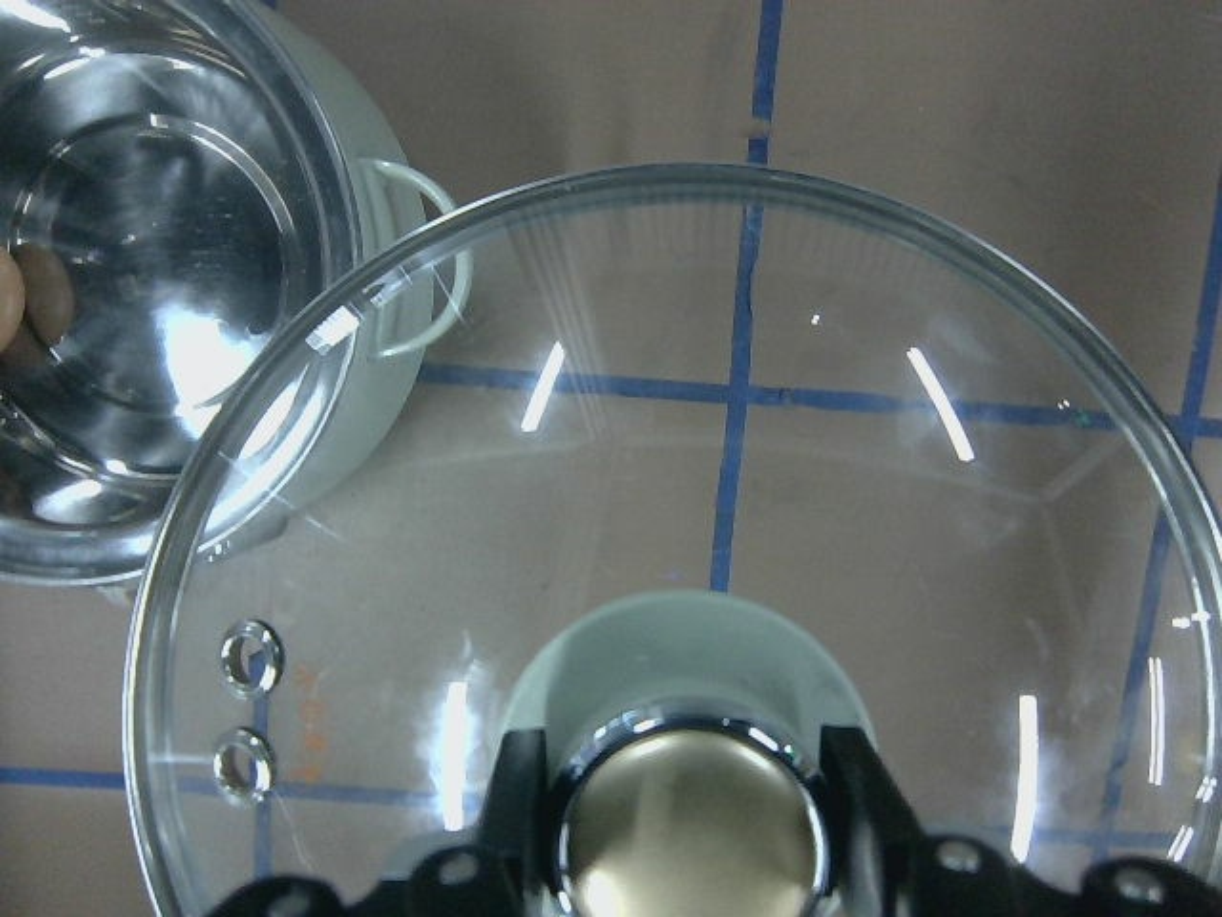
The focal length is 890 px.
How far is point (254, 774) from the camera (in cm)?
24.7
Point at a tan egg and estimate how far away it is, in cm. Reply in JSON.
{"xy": [48, 285], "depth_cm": 40.1}
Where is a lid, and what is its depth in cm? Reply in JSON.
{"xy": [774, 390], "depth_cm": 45.2}
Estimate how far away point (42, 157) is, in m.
0.39
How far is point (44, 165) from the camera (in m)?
0.39
